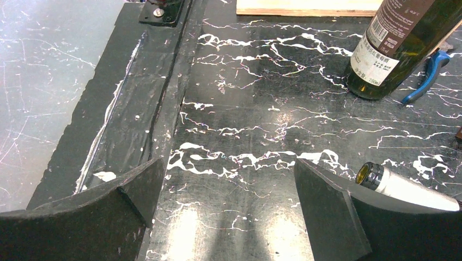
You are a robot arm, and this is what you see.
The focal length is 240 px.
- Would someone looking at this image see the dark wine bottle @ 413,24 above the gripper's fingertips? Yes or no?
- Yes.
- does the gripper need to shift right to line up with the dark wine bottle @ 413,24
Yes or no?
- Yes.
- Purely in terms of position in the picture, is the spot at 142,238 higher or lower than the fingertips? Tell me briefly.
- The spot at 142,238 is lower in the picture.
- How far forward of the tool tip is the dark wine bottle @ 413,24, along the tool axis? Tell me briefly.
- Looks like 0.14 metres.
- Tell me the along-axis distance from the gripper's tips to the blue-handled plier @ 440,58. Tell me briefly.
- Still 0.22 metres.
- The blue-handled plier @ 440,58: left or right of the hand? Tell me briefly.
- Right for the blue-handled plier @ 440,58.
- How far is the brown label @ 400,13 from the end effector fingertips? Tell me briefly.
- approx 0.23 metres
